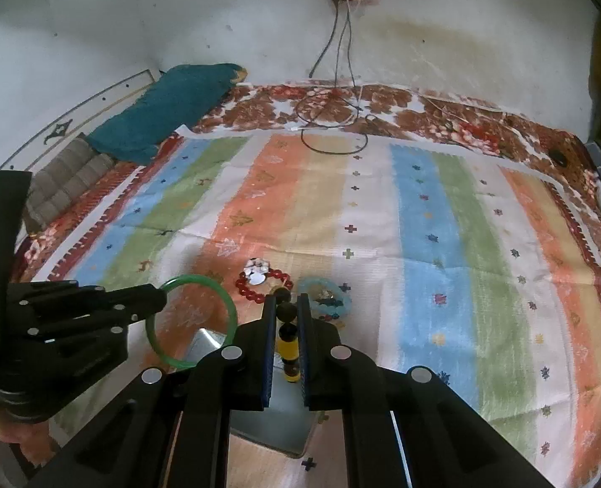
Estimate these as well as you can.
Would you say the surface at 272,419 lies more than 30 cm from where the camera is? No.
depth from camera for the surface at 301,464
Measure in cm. 19.0 cm or so.
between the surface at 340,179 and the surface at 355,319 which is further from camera It would be the surface at 340,179.
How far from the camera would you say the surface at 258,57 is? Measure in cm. Maybe 83.2 cm.
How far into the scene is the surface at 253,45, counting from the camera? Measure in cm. About 79.2 cm.
